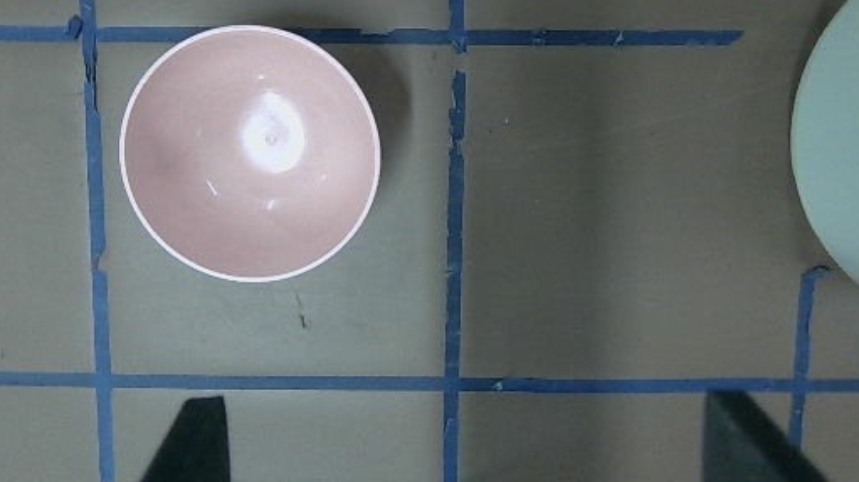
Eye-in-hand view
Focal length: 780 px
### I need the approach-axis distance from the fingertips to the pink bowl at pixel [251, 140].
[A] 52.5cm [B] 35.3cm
B

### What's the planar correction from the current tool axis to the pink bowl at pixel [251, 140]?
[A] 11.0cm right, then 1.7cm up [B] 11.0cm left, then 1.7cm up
B

